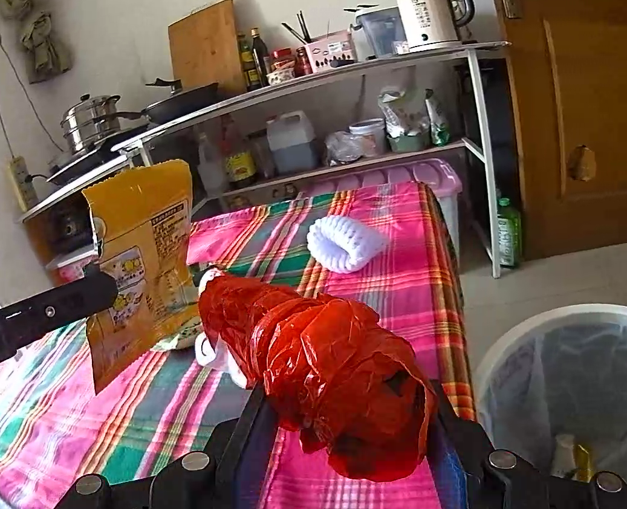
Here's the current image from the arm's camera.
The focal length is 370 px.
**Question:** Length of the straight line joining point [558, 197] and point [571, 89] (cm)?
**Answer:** About 36.2 cm apart.

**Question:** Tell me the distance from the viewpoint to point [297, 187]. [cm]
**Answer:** About 138.6 cm.

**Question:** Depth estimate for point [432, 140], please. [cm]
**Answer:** It's 120.5 cm away.

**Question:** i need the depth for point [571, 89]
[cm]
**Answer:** I'd estimate 84.4 cm.

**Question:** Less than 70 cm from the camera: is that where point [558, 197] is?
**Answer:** nope

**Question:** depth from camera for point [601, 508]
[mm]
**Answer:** It's roughly 44 mm from the lens.

